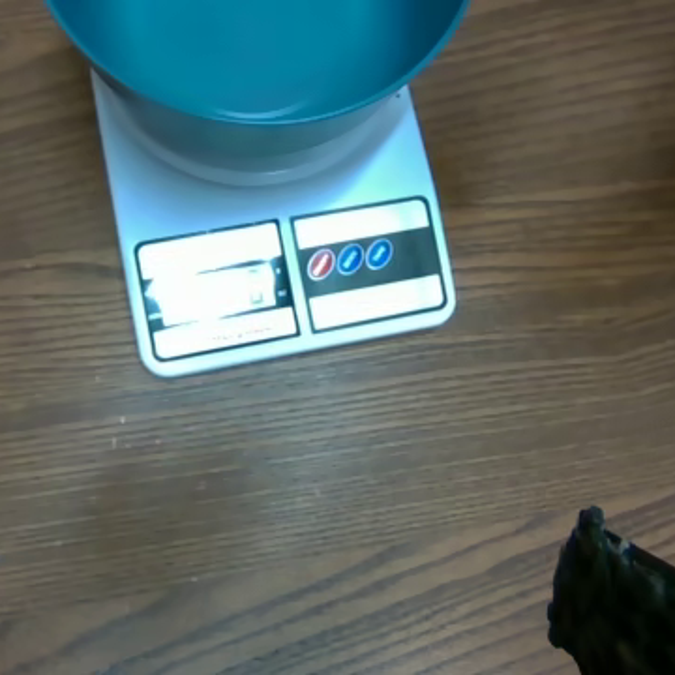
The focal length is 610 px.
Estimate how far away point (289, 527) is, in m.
0.285
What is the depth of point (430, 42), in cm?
22.4
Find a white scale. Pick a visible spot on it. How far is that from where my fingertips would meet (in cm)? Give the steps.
Where the fingertips would meet: pixel (271, 554), depth: about 9.5 cm
White scale: pixel (285, 261), depth: about 28.4 cm
Ahead = object depth - fingertip depth = 28.4 - 9.5 = 18.9 cm
Right of the fingertips: about 0.5 cm
Down from the fingertips: about -7.0 cm
Straight-line distance = sqrt(ahead^2 + right^2 + down^2) = sqrt(18.9^2 + 0.5^2 + (-7.0)^2) = 20.2 cm
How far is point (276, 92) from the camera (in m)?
0.279
